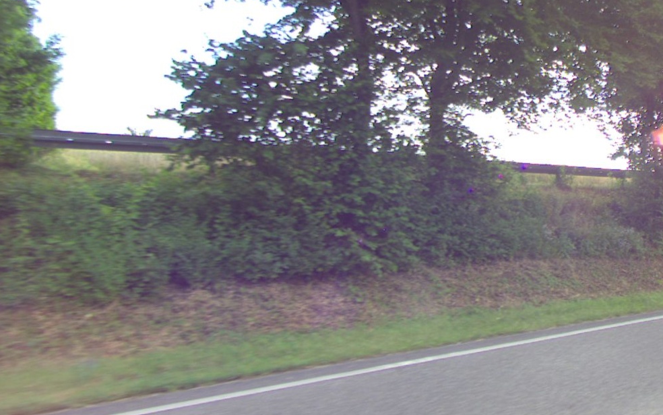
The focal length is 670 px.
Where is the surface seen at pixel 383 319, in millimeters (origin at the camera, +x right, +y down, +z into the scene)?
(789, 1629, 10072)

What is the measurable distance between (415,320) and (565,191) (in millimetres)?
10044

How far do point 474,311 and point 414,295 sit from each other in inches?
46.5

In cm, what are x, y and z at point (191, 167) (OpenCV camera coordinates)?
(-246, -69, 1229)

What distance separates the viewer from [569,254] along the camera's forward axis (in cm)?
1576

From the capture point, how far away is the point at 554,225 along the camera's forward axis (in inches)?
628

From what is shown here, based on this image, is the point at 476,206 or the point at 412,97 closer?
the point at 476,206

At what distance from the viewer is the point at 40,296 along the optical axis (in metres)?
9.05

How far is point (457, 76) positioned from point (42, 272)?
806 centimetres

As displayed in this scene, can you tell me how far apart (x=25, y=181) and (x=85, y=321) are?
3.31 m

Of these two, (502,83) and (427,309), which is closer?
(427,309)

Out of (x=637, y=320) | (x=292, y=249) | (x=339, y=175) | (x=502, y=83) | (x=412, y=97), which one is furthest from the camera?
(x=412, y=97)

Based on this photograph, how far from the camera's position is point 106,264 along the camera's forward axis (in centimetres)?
926

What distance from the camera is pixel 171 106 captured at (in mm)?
10645

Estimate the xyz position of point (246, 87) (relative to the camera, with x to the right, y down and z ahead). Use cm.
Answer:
(-142, -199, 1178)

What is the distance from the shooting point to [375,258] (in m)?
12.2

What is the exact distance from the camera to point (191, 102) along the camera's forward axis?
11.6 m

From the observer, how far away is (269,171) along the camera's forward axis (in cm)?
1203

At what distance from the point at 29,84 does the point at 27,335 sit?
1090 centimetres

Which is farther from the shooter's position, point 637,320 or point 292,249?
point 292,249

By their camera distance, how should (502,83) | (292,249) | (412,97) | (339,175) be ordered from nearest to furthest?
1. (292,249)
2. (339,175)
3. (502,83)
4. (412,97)

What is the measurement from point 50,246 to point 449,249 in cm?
748

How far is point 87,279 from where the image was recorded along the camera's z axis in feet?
31.8
